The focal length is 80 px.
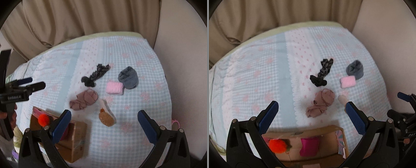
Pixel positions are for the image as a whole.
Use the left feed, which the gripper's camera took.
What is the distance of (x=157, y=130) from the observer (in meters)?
0.061

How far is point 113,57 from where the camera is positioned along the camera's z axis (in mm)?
453

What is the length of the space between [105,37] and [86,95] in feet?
1.675

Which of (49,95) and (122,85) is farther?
(49,95)

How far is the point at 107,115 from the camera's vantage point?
0.278 m

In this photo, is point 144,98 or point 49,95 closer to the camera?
point 144,98

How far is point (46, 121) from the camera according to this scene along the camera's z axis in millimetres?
300

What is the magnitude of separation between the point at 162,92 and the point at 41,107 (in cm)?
69.6

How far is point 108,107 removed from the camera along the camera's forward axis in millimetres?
330

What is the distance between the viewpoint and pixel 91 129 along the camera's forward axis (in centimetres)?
30.0

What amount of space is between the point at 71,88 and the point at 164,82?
19.44 inches

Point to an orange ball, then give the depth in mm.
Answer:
[43,120], 294 mm

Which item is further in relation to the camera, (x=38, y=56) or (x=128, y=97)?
(x=38, y=56)

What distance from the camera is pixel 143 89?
0.332m

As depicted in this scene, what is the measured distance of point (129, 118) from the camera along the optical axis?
0.291 metres

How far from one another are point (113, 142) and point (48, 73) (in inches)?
24.94

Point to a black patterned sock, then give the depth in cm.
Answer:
[97, 76], 38.5 cm

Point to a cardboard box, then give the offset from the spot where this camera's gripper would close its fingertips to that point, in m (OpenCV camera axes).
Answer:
[77,134], offset (-0.090, 0.124, 0.102)

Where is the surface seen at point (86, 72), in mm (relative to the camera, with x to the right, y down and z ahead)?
(-97, -91, 440)

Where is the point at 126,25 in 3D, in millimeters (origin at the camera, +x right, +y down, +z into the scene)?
(227, -625, 588)

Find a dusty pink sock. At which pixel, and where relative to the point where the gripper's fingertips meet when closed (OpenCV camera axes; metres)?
(85, 99), offset (-0.081, 0.014, 0.215)

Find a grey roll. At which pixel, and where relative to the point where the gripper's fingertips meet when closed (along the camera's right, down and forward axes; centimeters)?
(129, 77), offset (10.3, -7.9, 17.8)

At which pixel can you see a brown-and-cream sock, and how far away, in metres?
(106, 116), 0.274 metres
